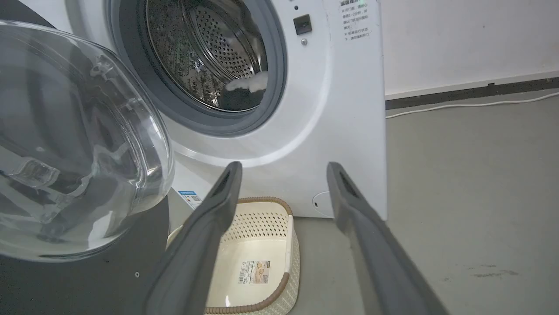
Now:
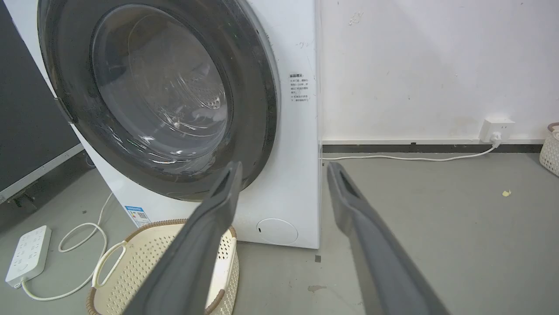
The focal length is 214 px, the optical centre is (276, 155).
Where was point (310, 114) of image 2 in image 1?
[373, 55]
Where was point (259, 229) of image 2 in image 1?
[315, 203]
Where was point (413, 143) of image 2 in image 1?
[491, 84]
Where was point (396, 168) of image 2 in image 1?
[471, 118]
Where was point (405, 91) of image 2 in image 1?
[477, 17]
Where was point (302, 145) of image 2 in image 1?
[363, 99]
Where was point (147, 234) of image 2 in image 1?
hidden
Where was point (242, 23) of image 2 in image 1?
out of view
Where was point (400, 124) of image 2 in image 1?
[473, 62]
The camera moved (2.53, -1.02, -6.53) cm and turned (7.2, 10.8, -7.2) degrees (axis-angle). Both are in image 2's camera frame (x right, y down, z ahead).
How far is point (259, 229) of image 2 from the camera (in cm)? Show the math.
In image 1: (315, 203)
Lens distortion: small
Corrected for the turn = (315, 203) rotated by (-7.2, -10.8, 7.2) degrees = (267, 233)
Parallax in x = 267 - 259 = 8 px, too small to triangulate
Depth by eye: about 58.8 cm
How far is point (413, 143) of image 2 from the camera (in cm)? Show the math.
In image 1: (491, 84)
Lens distortion: too large to triangulate
Depth by eye: about 91.8 cm
